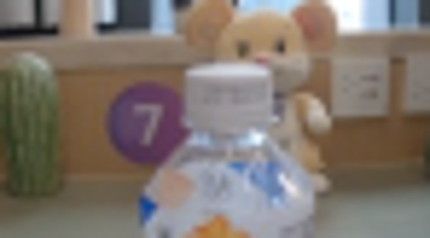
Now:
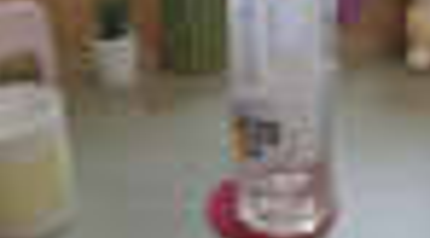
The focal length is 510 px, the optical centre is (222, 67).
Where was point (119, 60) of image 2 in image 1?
out of view
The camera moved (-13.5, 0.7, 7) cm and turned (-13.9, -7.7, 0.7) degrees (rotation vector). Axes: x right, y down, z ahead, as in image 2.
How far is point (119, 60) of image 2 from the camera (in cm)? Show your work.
In image 1: out of view, so can't triangulate
Depth ≈ 57.7 cm
